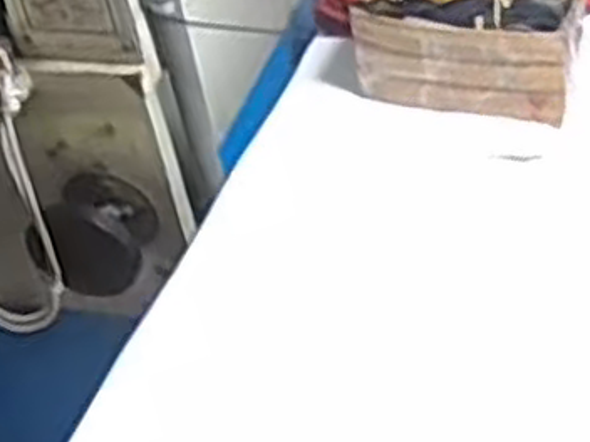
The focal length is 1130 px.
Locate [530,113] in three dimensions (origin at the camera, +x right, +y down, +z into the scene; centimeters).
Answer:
(21.2, -9.7, 99.6)

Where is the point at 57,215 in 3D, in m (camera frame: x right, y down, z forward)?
(-0.211, -0.007, 1.065)

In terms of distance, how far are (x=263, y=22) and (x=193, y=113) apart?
0.215 meters

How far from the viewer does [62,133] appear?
1017 millimetres

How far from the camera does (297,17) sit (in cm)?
126.0

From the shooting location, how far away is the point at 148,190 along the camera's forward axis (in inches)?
40.58

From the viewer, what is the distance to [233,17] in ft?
3.535

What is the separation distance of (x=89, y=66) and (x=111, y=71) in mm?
23

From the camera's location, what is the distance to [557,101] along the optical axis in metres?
0.981

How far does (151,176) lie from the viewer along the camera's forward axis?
3.345 ft

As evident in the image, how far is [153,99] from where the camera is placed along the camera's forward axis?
0.963 metres

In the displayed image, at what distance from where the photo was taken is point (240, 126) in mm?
1187

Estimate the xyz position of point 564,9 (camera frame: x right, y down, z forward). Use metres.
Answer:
(0.237, -0.188, 0.969)

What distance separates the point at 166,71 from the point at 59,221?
18.7 cm

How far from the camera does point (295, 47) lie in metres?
1.244
